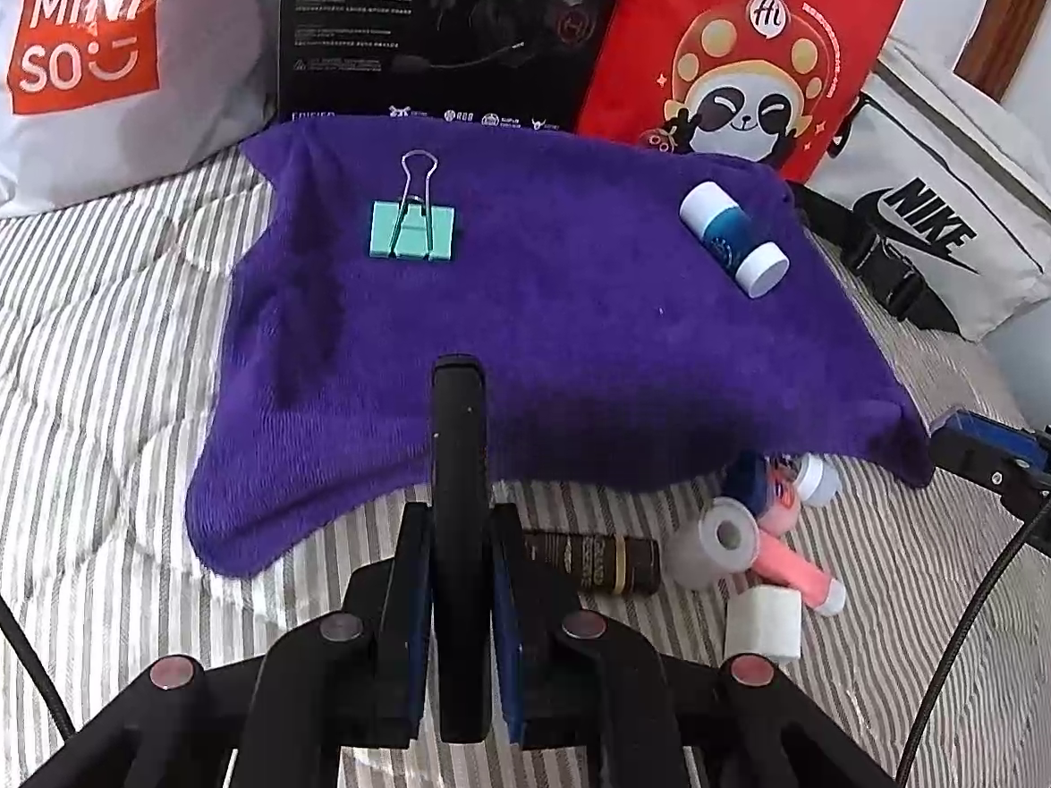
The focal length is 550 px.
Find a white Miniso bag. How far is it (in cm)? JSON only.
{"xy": [83, 27], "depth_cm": 17.1}
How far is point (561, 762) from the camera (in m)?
0.154
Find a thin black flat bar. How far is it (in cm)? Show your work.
Pixel: (459, 438)
Edge pixels: (432, 549), (490, 548)
Size in the image = sqrt((490 - 432)^2 + (549 - 548)^2) = 58 px
Real size: about 1.1 cm
Distance from the camera = focal length * real size / size in the image = 550 * 1.1 / 58 = 10.4 cm
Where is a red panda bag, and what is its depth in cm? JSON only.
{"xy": [744, 17], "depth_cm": 27.2}
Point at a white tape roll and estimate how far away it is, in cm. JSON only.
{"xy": [722, 543], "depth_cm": 19.0}
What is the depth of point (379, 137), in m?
0.292
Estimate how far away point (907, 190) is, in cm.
33.6
